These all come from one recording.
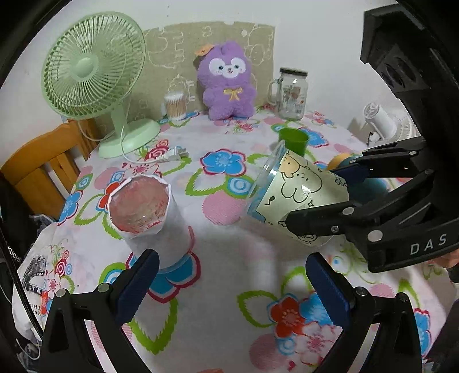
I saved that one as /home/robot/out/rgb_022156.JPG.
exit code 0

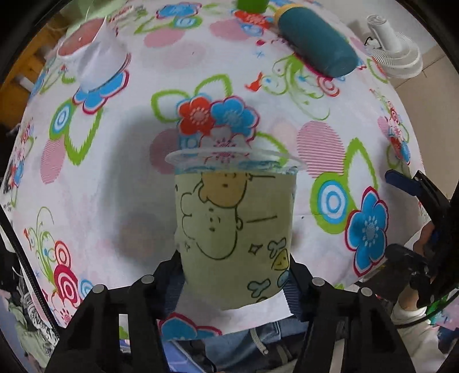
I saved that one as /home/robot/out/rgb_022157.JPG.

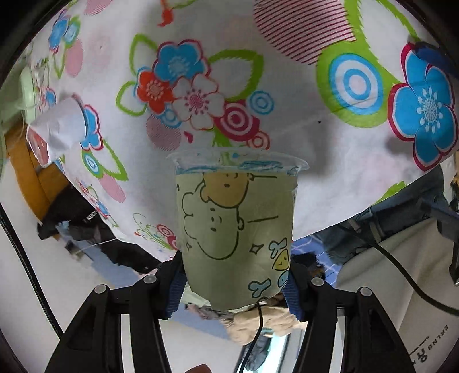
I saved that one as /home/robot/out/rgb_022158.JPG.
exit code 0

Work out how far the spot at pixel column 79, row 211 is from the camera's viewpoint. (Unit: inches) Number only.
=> 25
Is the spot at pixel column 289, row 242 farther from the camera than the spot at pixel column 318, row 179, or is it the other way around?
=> spot at pixel column 318, row 179
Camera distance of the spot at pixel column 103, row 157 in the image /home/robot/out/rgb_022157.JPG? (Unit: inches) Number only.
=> 5
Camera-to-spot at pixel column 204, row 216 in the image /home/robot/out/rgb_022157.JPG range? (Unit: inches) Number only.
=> 3
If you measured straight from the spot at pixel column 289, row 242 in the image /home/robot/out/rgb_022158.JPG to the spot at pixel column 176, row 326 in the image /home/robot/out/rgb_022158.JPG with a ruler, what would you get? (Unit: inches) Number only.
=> 58
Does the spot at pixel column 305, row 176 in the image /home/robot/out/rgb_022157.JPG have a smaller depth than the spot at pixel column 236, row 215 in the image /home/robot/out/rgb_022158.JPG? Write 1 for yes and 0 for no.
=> 0
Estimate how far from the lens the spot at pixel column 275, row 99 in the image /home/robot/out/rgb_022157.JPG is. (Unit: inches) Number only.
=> 6
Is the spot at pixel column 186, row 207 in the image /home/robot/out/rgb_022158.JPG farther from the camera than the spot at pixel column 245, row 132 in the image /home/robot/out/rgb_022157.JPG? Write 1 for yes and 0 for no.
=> 0
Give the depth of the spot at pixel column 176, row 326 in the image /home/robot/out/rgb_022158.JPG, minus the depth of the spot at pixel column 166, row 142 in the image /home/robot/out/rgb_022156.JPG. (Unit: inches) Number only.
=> 29
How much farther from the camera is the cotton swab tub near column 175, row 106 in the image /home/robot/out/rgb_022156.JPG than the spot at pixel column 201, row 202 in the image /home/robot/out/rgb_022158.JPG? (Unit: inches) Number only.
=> 13
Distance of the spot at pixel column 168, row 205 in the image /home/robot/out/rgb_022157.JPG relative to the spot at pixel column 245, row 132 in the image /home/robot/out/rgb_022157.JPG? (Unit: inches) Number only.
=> 3
